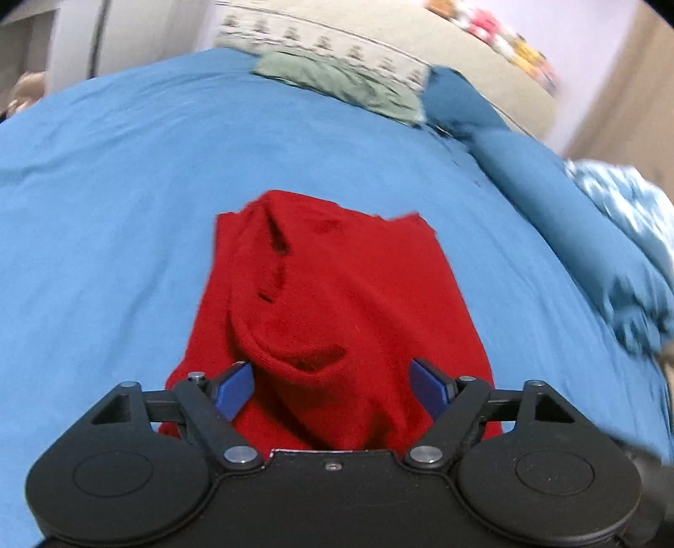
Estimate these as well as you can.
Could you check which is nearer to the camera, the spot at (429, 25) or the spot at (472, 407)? spot at (472, 407)
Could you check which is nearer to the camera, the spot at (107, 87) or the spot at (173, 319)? spot at (173, 319)
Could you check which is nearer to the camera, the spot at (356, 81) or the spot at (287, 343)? spot at (287, 343)
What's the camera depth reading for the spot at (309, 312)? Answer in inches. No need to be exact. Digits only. 7
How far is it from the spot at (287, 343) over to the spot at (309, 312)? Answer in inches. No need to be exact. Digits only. 1
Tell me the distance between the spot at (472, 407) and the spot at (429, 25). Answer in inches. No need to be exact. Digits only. 67
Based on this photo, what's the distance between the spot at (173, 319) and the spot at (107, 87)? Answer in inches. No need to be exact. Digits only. 22
